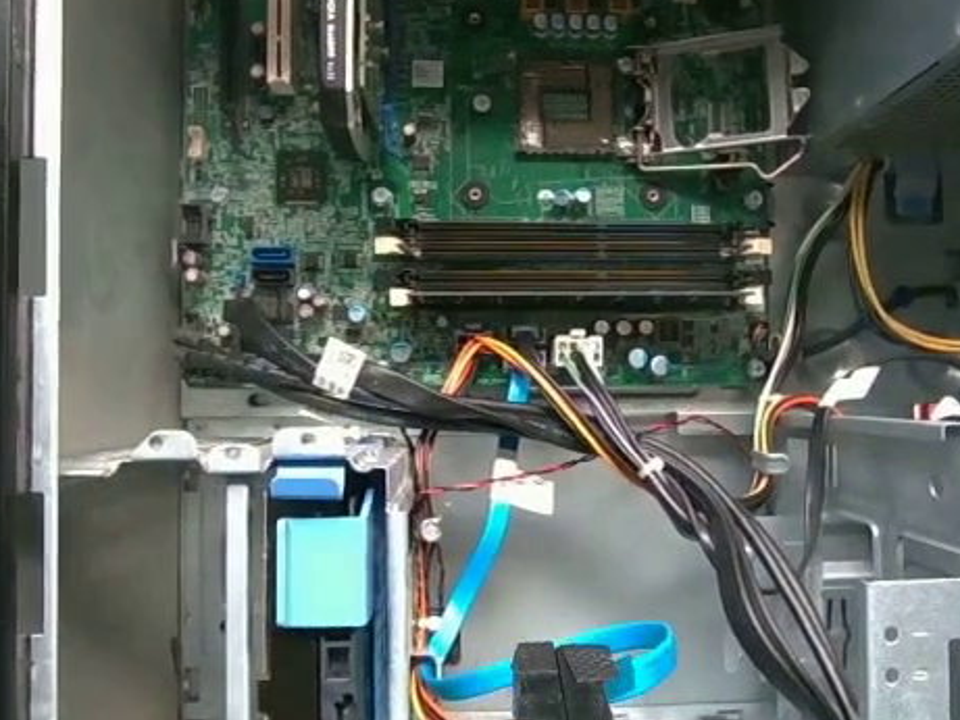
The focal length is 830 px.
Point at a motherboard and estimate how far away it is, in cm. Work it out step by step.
Pixel: (494, 98)
Opposite edges: (186, 107), (785, 125)
Size in pixels = √((785 - 186)² + (125 - 107)²) = 599 px
True size ≈ 24.4 cm
Distance from the camera = focal length · true size / size in pixels = 830 · 24.4 / 599 = 33.8 cm
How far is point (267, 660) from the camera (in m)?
0.201
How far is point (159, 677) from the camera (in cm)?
31.4
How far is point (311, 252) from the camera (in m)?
0.339
